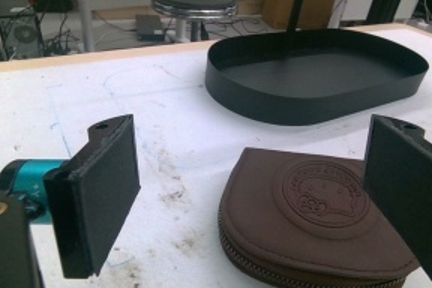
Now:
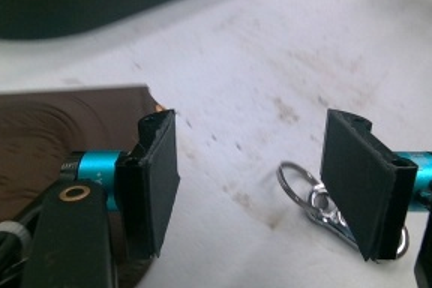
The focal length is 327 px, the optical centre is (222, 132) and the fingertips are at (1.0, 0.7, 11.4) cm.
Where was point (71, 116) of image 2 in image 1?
[354, 173]
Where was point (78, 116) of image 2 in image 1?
[358, 174]
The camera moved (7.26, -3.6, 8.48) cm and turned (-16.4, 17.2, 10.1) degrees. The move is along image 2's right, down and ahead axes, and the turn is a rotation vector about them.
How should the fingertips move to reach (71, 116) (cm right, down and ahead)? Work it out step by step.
In image 1: (354, 173)
Lens distortion: small
With the camera's turn undone = (354, 173) rotated by (16.4, -17.2, -10.1) degrees = (247, 65)
Parallax in x = 247 - 71 = 176 px
Pixels from centre = 247 - 222 = 25 px
Depth = (focal length * move right - pixels from centre * move ahead) / parallax = (327 * 7.26 - 25 * 8.48) / 176 = (2374.02 - 212) / 176 = 2162.02 / 176 = 12.3 cm
Right of the camera = (x - centre x) * depth / focal length = (71 - 222) * 12.3 / 327 = -5.7 cm
Down from the camera = (y - centre y) * depth / focal length = (116 - 132) * 12.3 / 327 = -0.6 cm
Offset = (right, down, depth) - fingertips = (-5.7, -0.6, 12.3) - (1.0, 0.7, 11.4) = (-6.7, -1.3, 0.9) cm
Is that point where the fingertips would close? no
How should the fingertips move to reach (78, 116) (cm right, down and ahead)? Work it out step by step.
In image 1: (358, 174)
Lens distortion: small
With the camera's turn undone = (358, 174) rotated by (16.4, -17.2, -10.1) degrees = (250, 65)
Parallax in x = 250 - 78 = 172 px
Pixels from centre = 250 - 222 = 28 px
Depth = (focal length * move right - pixels from centre * move ahead) / parallax = (327 * 7.26 - 28 * 8.48) / 172 = (2374.02 - 237.44) / 172 = 2136.58 / 172 = 12.4 cm
Right of the camera = (x - centre x) * depth / focal length = (78 - 222) * 12.4 / 327 = -5.5 cm
Down from the camera = (y - centre y) * depth / focal length = (116 - 132) * 12.4 / 327 = -0.6 cm
Offset = (right, down, depth) - fingertips = (-5.5, -0.6, 12.4) - (1.0, 0.7, 11.4) = (-6.5, -1.3, 1.0) cm
Is that point where the fingertips would close? no
